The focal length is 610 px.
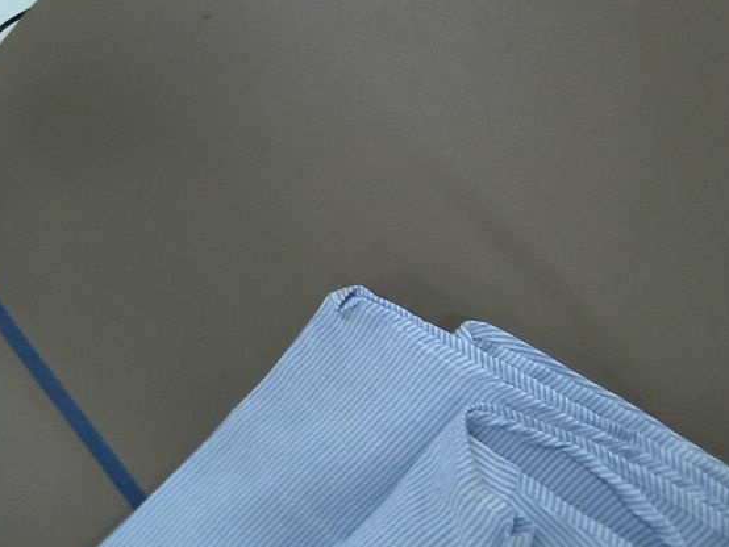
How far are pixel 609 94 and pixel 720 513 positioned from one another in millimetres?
175

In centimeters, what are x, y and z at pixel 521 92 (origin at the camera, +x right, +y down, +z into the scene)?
(6.8, -7.9, 26.3)

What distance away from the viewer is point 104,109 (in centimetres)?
30.7

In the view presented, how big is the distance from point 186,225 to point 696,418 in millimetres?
241

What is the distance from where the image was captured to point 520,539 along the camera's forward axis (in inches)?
9.64

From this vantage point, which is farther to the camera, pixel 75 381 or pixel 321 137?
pixel 75 381

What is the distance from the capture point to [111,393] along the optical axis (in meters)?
0.304

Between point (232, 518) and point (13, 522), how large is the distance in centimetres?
12.4

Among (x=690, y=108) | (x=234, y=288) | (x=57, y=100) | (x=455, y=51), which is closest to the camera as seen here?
(x=690, y=108)

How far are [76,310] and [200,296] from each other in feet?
0.225

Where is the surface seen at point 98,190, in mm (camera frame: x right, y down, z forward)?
(-135, -42, 307)

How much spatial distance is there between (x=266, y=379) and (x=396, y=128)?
131mm

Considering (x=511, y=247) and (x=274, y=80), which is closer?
(x=511, y=247)

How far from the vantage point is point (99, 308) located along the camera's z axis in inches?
12.06

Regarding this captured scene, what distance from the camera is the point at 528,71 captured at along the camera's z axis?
262 millimetres

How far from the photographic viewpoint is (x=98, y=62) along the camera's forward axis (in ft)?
1.011

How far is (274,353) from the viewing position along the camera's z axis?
286 mm

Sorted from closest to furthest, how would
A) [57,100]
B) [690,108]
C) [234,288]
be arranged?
1. [690,108]
2. [234,288]
3. [57,100]

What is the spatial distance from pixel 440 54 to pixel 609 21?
7.2cm

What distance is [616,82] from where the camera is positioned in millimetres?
254

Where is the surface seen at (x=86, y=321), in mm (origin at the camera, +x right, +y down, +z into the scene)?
(-140, 24, 308)

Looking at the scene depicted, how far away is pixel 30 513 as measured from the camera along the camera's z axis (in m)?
0.314

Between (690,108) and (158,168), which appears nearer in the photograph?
(690,108)
